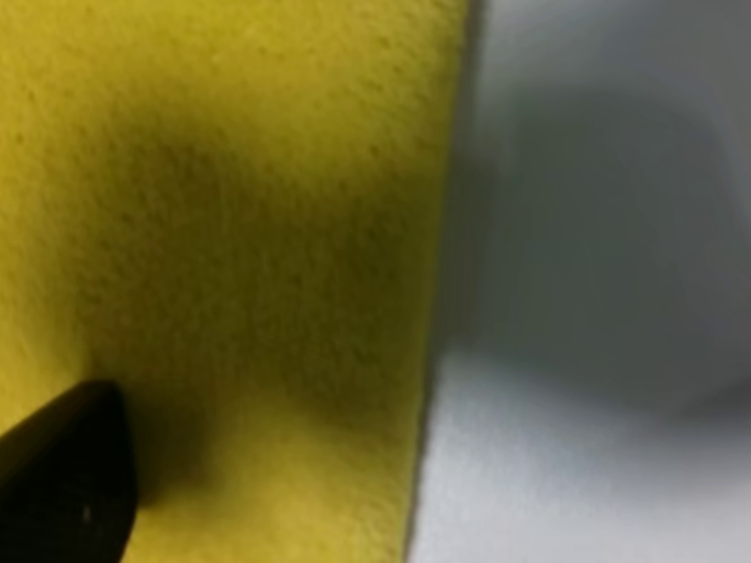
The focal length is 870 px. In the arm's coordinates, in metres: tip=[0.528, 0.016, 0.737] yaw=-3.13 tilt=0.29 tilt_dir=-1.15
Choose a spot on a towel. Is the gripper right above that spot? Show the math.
Towel: at (320, 147)
Spot straight below the gripper: (466, 435)
Gap right in the image: about -0.019 m
Gap up in the image: about 0.041 m
Image right, in the arm's axes = (cos(yaw), sin(yaw)) = (cos(-3.13), sin(-3.13)) = (-1.000, -0.012)
Image up, in the arm's axes = (-sin(yaw), cos(yaw)) = (0.012, -1.000)
Move = gap right * image right + gap up * image up = -0.019 * (-1.000, -0.012) + 0.041 * (0.012, -1.000) = (0.019, -0.041) m
Goal = tip + move = (0.528, 0.016) + (0.019, -0.041) = (0.547, -0.025) m
Length of the move = sqrt(0.019^2 + (-0.041)^2) = 0.045 m
Lined up (within 0.02 m)? 0.045 >= 0.02, so no
